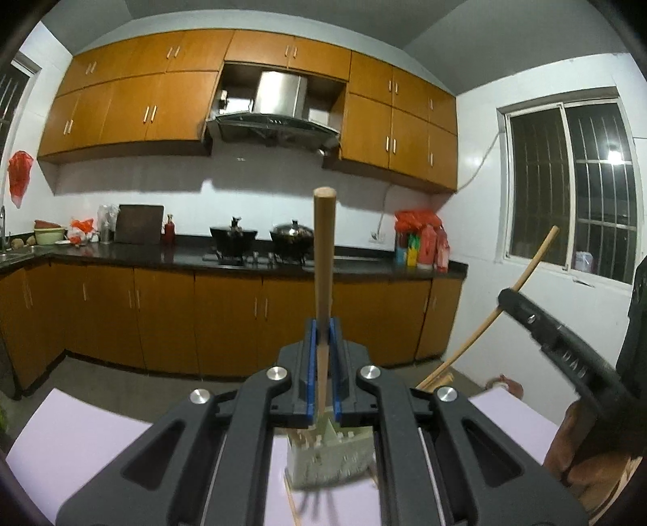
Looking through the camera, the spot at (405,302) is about 1.7m away.
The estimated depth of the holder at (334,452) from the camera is 0.3m.
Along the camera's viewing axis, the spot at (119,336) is 1.1m out.
